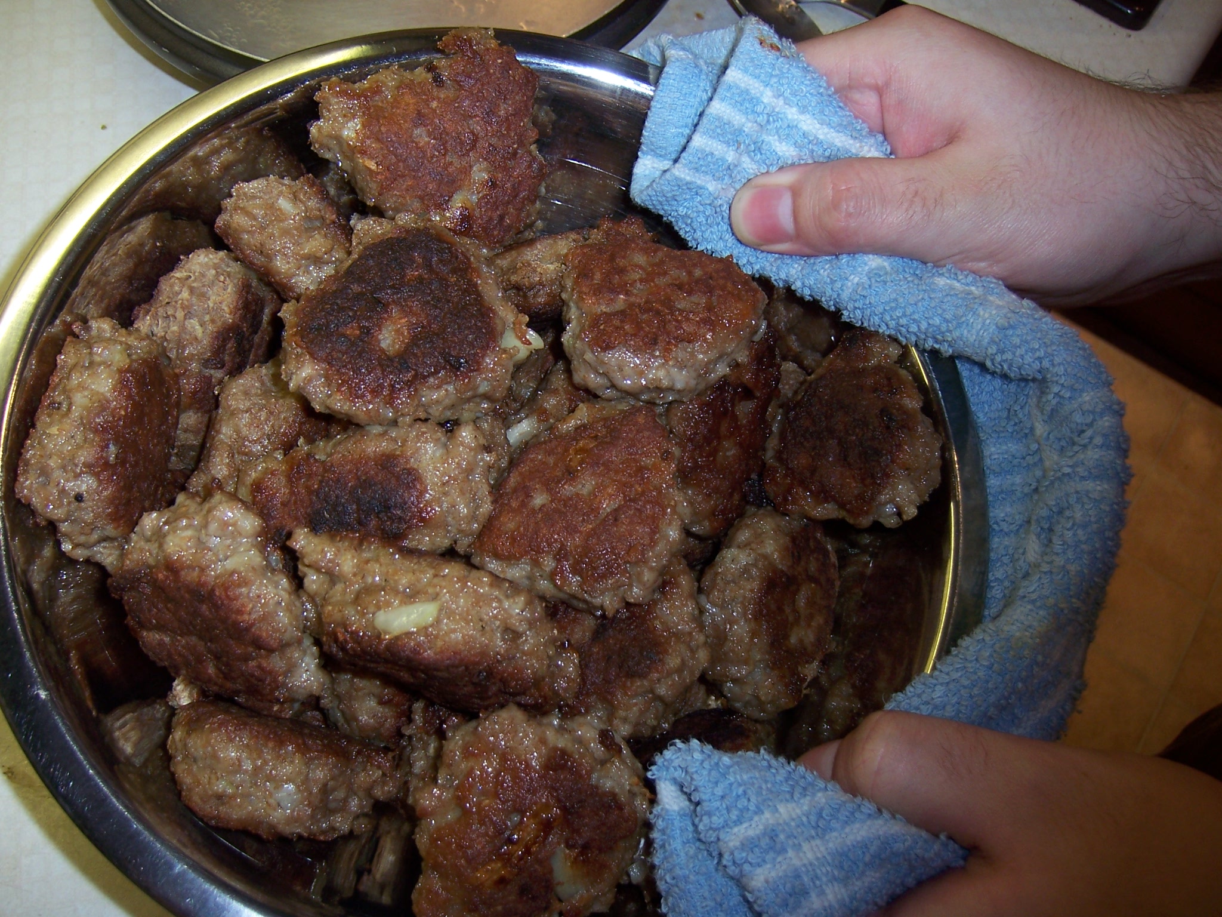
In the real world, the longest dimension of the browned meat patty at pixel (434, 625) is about 0.082 metres.
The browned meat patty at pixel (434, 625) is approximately 0.037 metres in width.
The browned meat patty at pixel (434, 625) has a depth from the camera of 0.259 metres.
